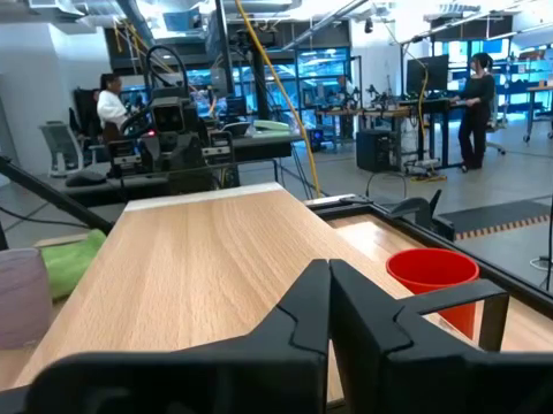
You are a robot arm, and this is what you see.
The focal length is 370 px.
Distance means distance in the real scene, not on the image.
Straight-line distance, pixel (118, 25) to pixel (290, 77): 233.1 cm.
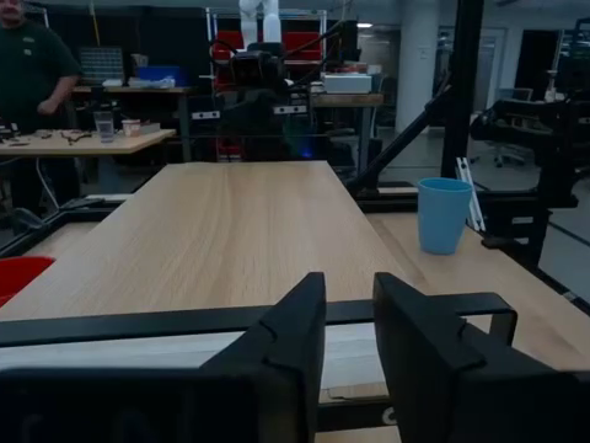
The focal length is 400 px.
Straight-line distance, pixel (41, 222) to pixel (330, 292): 67.1 cm.
